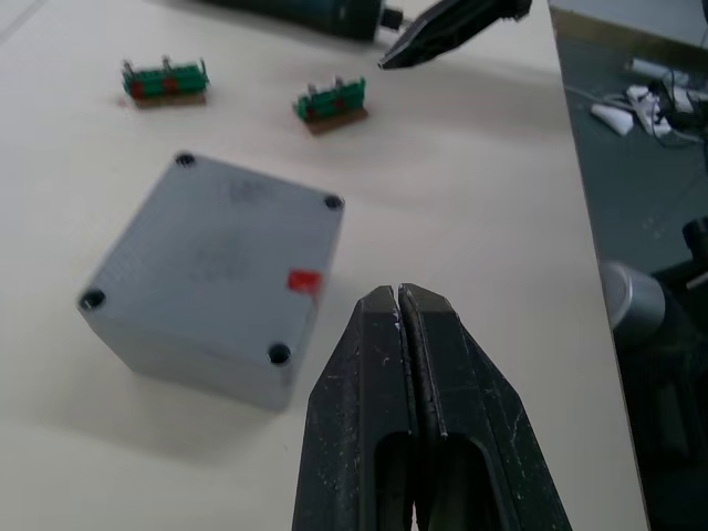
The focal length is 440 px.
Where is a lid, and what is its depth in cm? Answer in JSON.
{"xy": [216, 243], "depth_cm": 15.0}
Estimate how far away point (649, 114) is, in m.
1.404
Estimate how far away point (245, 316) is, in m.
0.137
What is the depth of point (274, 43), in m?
0.318
